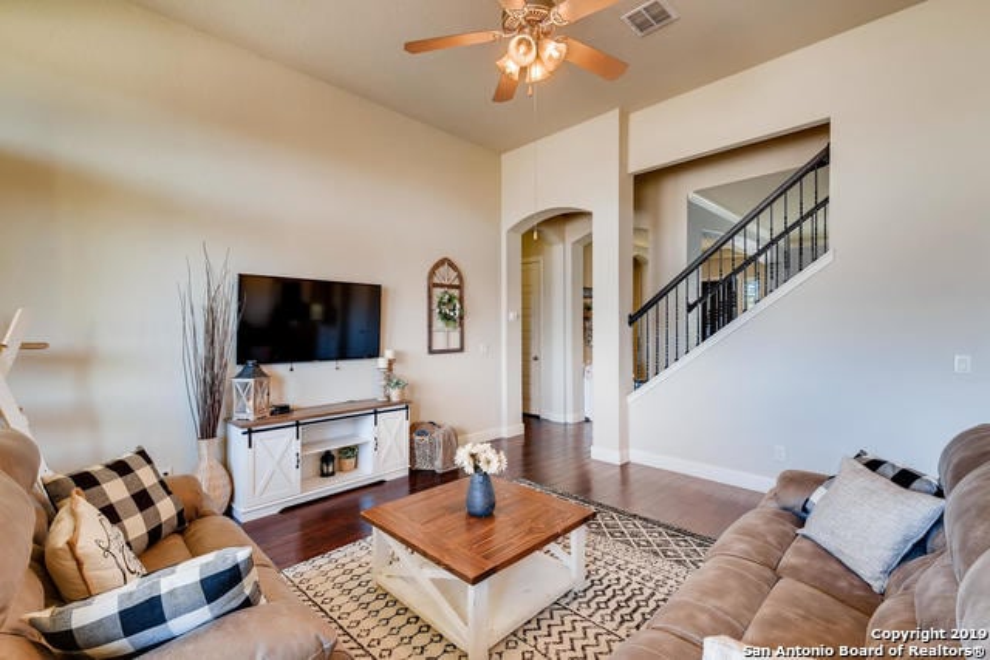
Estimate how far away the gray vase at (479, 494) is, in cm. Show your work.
Opposite edges: (481, 470), (481, 518)
Actual span ≈ 24.5 cm
Span in pixels = 518 − 470 = 48 px
Focal length ≈ 440 px
Depth = focal length × actual span ÷ span in pixels = 440 × 24.5 ÷ 48 = 224.6 cm
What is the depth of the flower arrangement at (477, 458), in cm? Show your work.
Opposite edges: (453, 460), (508, 460)
Actual span ≈ 27.3 cm
Span in pixels = 508 − 453 = 55 px
Depth = focal length × actual span ÷ span in pixels = 440 × 27.3 ÷ 55 = 218.4 cm
